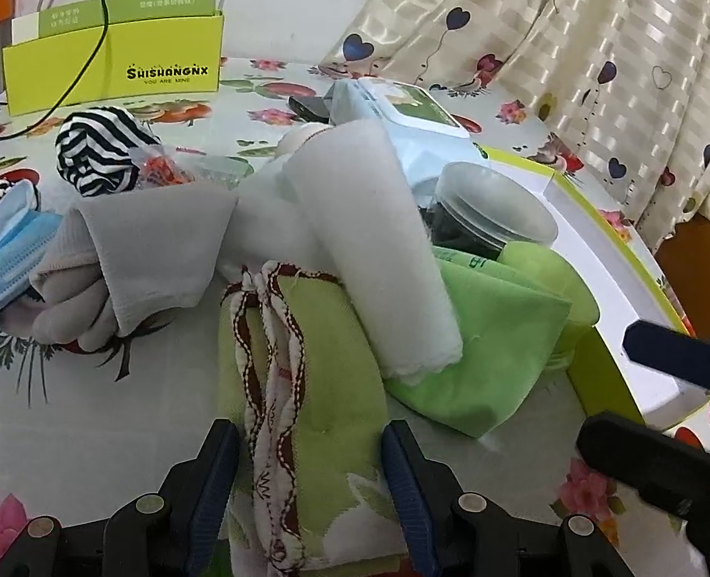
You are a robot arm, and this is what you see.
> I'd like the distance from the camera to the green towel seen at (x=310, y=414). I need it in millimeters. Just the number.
105
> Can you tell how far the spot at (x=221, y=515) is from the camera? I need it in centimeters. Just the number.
8.0
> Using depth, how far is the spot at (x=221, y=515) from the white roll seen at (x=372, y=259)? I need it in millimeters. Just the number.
97
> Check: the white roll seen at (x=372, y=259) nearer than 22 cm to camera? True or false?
True.
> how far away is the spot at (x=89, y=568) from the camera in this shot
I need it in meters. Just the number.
0.048
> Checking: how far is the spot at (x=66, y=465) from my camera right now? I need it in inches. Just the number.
3.7
